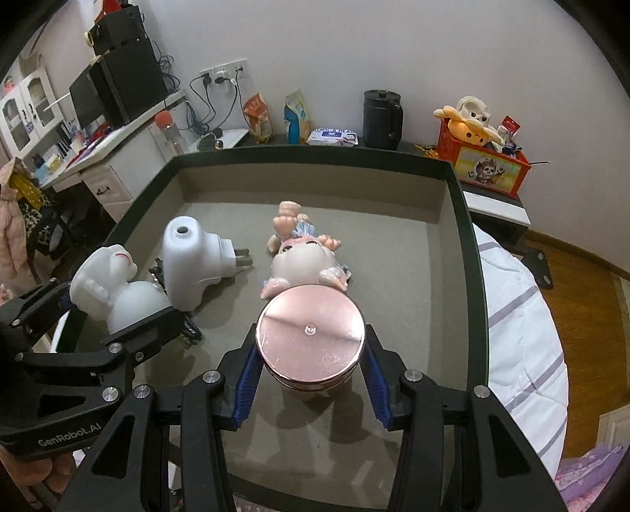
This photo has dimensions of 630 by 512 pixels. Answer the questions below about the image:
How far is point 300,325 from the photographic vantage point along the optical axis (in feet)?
0.319

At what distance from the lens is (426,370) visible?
13.2 centimetres

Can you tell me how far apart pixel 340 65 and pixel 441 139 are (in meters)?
0.463

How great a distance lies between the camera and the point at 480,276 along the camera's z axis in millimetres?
104

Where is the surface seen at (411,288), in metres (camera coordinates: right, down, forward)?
(0.072, 0.013, 0.164)

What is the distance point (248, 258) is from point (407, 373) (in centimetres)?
14.7

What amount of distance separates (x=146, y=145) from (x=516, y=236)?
1.464m

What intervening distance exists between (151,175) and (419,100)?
110.8cm

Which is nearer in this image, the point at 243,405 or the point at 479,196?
the point at 243,405

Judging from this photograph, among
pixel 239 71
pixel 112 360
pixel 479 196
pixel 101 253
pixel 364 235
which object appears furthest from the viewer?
pixel 239 71

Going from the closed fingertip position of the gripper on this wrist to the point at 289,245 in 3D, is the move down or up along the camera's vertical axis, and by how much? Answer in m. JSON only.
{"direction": "up", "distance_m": 0.051}

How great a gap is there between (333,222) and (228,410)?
6.72 inches

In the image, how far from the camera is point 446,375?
0.114 m

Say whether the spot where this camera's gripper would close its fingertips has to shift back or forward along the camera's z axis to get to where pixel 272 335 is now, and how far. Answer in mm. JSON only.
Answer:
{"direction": "back", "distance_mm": 34}

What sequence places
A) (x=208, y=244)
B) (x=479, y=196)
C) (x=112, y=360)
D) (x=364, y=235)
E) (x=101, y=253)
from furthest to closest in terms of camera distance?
(x=479, y=196), (x=364, y=235), (x=208, y=244), (x=101, y=253), (x=112, y=360)

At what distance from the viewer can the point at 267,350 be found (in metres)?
0.092

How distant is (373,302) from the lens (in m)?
0.162

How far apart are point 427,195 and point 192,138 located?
3.925 ft

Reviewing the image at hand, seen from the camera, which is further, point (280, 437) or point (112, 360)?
point (280, 437)

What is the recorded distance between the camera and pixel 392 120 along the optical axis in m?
0.658

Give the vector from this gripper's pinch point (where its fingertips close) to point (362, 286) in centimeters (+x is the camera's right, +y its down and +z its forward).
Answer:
(3.6, -2.5, 4.1)

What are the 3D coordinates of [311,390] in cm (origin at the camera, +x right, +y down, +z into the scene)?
(0.0, 5.0, 9.2)

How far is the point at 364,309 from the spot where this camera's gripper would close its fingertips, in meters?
0.048

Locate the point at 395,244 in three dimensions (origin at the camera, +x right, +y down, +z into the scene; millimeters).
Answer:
(68, -20, 186)

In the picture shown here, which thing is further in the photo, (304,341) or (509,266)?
(509,266)

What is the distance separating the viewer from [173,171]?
0.726 feet

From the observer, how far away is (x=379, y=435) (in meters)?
0.114
